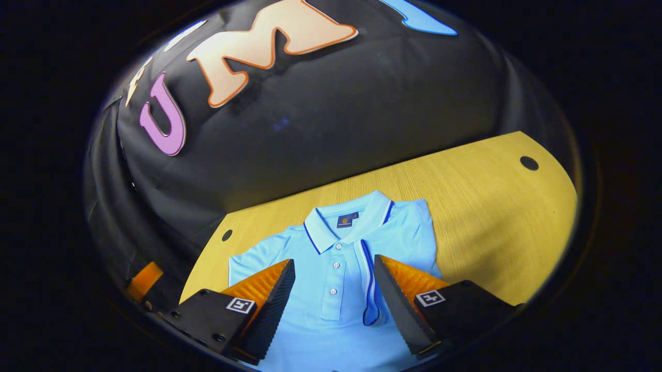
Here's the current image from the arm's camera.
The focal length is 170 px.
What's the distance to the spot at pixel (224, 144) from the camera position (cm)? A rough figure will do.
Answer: ~33 cm
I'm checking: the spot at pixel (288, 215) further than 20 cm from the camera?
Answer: yes
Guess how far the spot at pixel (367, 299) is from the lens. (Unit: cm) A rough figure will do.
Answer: ~15 cm
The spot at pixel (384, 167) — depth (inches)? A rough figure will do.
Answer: ~15 in
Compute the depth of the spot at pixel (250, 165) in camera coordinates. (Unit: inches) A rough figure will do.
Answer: ~15 in
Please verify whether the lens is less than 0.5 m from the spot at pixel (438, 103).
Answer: yes
